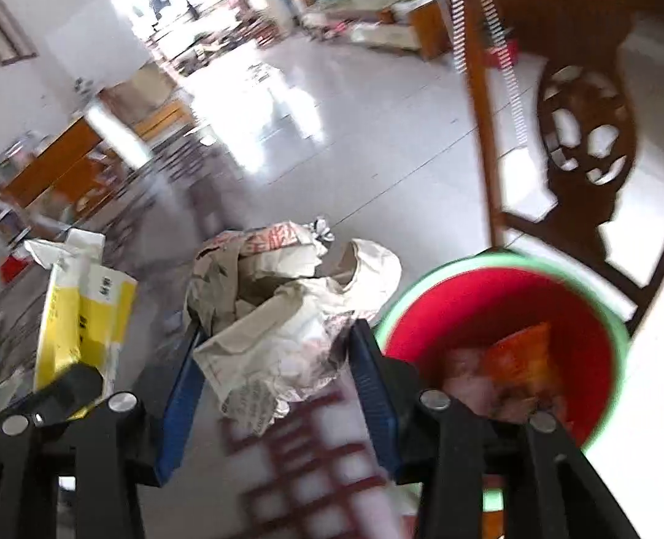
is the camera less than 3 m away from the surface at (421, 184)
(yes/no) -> Yes
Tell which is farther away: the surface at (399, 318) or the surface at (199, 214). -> The surface at (199, 214)
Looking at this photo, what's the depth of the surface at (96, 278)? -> 0.17 m
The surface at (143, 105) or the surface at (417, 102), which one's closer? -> The surface at (417, 102)
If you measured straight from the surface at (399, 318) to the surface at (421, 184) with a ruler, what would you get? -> 1.23 m
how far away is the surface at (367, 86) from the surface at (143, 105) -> 1.93 m
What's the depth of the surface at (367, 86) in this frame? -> 2.28 m
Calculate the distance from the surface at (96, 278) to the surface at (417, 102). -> 2.05 m
